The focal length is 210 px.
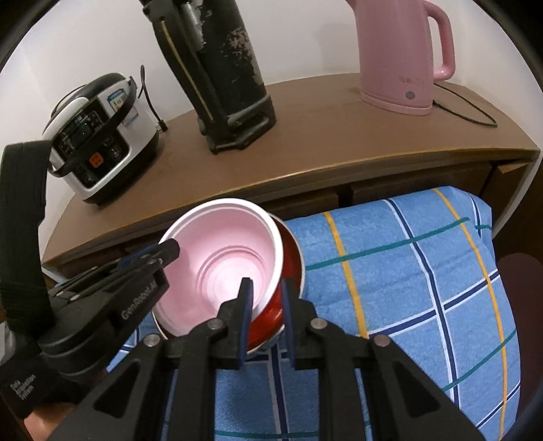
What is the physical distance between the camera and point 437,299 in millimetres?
136

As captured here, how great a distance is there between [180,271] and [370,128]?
284mm

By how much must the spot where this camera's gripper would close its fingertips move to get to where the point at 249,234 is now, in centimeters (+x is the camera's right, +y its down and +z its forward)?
(-1.4, -3.4, 4.6)

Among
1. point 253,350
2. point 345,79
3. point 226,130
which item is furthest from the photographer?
point 345,79

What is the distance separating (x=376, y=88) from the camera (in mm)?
238

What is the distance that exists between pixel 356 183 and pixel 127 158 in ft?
1.111

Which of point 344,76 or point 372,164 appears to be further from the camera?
point 344,76

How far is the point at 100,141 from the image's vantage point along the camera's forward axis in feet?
0.715

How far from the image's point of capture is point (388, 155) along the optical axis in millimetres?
191

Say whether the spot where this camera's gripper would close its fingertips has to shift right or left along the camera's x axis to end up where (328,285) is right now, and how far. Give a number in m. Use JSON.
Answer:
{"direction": "right", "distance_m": 0.055}

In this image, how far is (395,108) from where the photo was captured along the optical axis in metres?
0.237

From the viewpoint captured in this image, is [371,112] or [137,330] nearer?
[137,330]

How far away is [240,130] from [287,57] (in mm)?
348

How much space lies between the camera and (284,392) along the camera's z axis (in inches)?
5.19

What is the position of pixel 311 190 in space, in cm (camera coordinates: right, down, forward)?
(5.3, -4.7, 23.2)

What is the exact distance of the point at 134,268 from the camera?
0.344ft

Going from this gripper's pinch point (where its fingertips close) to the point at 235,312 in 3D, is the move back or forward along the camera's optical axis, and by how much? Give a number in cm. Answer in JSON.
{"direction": "back", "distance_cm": 4.2}

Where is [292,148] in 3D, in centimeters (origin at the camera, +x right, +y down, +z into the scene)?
(3.3, -10.0, 23.4)

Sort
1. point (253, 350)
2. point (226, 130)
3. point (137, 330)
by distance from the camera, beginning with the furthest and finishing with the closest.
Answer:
1. point (226, 130)
2. point (137, 330)
3. point (253, 350)

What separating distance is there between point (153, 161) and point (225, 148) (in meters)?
0.167

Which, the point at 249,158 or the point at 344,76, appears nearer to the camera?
the point at 249,158

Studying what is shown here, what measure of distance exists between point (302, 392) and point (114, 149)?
1.275 feet

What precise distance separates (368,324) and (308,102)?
1.140 ft

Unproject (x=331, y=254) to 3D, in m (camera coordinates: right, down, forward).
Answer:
(0.064, 0.022, 0.193)

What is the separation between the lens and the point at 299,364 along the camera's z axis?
6.4cm

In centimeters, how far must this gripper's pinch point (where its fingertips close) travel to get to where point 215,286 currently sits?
7.3

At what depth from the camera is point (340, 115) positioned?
26.2 centimetres
